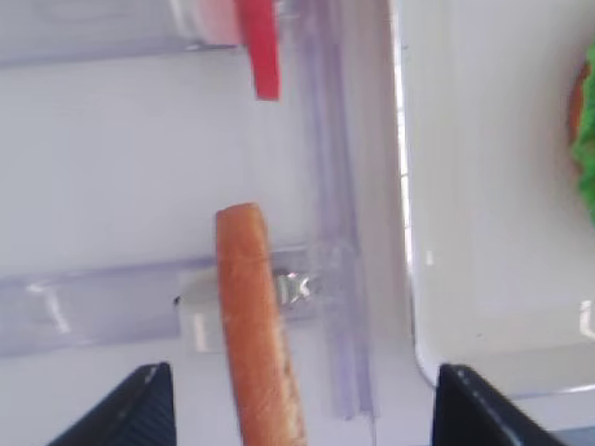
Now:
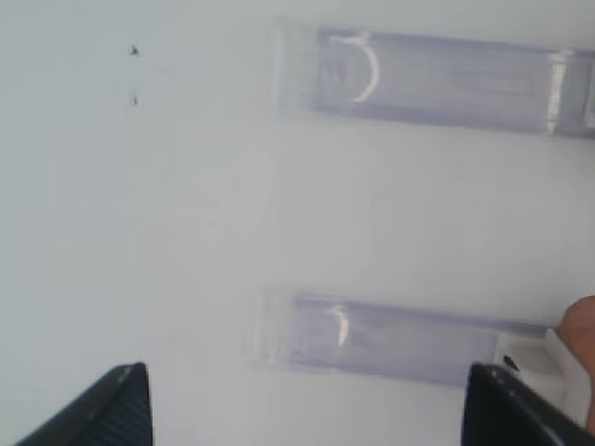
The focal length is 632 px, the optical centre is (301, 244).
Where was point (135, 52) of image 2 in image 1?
out of view
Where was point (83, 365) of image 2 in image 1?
out of view
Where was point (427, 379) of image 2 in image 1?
[124, 337]
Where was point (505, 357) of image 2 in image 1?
[176, 298]
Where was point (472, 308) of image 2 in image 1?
[145, 252]
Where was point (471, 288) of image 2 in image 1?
[138, 232]
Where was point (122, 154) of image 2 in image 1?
out of view
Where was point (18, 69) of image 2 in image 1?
out of view
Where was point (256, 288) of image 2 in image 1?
out of view
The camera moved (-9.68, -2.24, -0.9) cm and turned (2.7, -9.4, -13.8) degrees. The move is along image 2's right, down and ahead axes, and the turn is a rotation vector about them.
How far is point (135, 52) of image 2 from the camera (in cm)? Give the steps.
Match in image 1: out of view, so can't triangulate
Estimated depth ≈ 27.1 cm
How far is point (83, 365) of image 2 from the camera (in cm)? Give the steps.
Match in image 1: out of view, so can't triangulate
Estimated depth ≈ 30.7 cm
